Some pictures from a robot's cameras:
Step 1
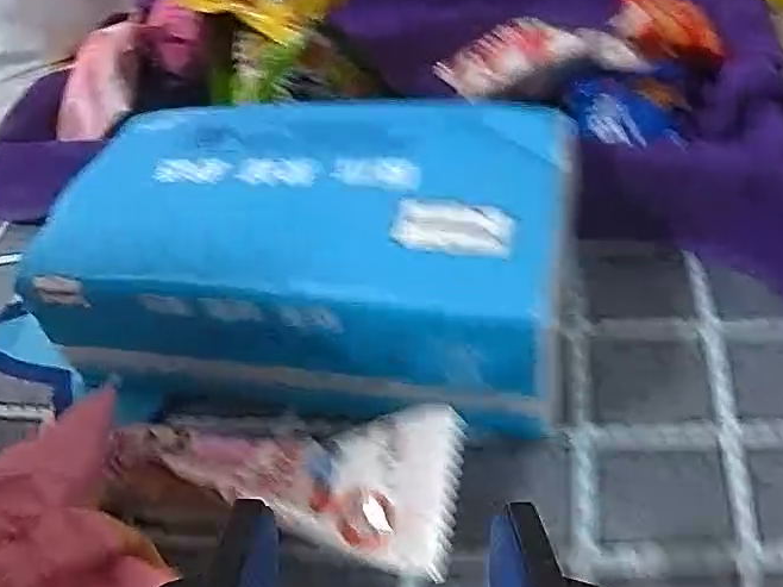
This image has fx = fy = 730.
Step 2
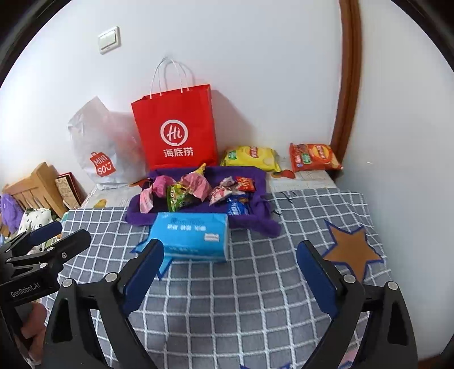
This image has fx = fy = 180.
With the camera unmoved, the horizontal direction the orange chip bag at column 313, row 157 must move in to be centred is left.
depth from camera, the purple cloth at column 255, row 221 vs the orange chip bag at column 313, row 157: closer
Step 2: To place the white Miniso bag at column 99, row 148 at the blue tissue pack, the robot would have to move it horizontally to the right in the image.
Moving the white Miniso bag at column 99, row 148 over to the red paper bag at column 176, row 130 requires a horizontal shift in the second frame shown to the right.
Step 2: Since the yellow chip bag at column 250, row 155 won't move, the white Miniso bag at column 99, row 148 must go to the right in the image to meet it.
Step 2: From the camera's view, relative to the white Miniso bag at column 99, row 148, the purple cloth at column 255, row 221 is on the right.
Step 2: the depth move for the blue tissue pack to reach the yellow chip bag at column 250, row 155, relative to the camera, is farther
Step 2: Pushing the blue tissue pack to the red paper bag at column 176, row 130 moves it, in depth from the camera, farther
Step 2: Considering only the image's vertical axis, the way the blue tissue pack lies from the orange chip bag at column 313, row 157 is down.
